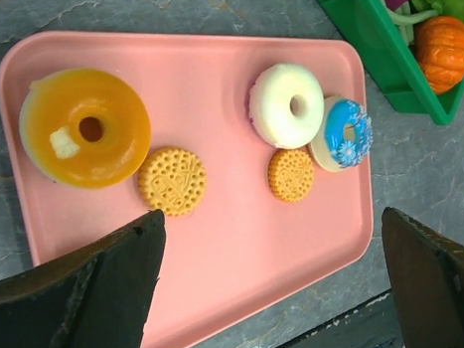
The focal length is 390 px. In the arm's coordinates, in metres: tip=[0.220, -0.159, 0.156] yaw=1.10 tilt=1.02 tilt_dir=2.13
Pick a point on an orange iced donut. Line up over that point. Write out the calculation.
Orange iced donut: pixel (84, 121)
Going straight down, the gripper lands at: (139, 191)
Offset right in the picture: about -0.037 m
Offset up in the picture: about 0.043 m
Picture right, in the arm's axes = (cos(yaw), sin(yaw)) = (cos(1.10), sin(1.10)) = (0.454, 0.891)
Picture up, in the arm's axes = (-sin(yaw), cos(yaw)) = (-0.891, 0.454)
Move = offset right * picture right + offset up * picture up = -0.037 * (0.454, 0.891) + 0.043 * (-0.891, 0.454) = (-0.055, -0.013) m
Goal = tip + move = (0.220, -0.159) + (-0.055, -0.013) = (0.165, -0.172) m
Length of the move = sqrt((-0.055)^2 + (-0.013)^2) = 0.057 m
Already lined up (within 0.02 m)? 0.057 >= 0.02, so no
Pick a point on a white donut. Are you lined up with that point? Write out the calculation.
White donut: pixel (285, 97)
Going straight down, the gripper lands at: (139, 191)
Offset right in the picture: about 0.106 m
Offset up in the picture: about 0.067 m
Picture right, in the arm's axes = (cos(yaw), sin(yaw)) = (cos(1.10), sin(1.10)) = (0.454, 0.891)
Picture up, in the arm's axes = (-sin(yaw), cos(yaw)) = (-0.891, 0.454)
Move = offset right * picture right + offset up * picture up = 0.106 * (0.454, 0.891) + 0.067 * (-0.891, 0.454) = (-0.012, 0.125) m
Goal = tip + move = (0.220, -0.159) + (-0.012, 0.125) = (0.208, -0.034) m
Length of the move = sqrt((-0.012)^2 + 0.125^2) = 0.126 m
Lined up (within 0.02 m)? 0.126 >= 0.02, so no
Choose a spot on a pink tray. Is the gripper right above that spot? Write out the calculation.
Pink tray: pixel (247, 249)
Going straight down, the gripper lands at: (139, 191)
Offset right in the picture: about 0.093 m
Offset up in the picture: about -0.056 m
Picture right, in the arm's axes = (cos(yaw), sin(yaw)) = (cos(1.10), sin(1.10)) = (0.454, 0.891)
Picture up, in the arm's axes = (-sin(yaw), cos(yaw)) = (-0.891, 0.454)
Move = offset right * picture right + offset up * picture up = 0.093 * (0.454, 0.891) + (-0.056) * (-0.891, 0.454) = (0.092, 0.057) m
Goal = tip + move = (0.220, -0.159) + (0.092, 0.057) = (0.312, -0.102) m
Length of the move = sqrt(0.092^2 + 0.057^2) = 0.108 m
Lined up (within 0.02 m)? 0.108 >= 0.02, so no
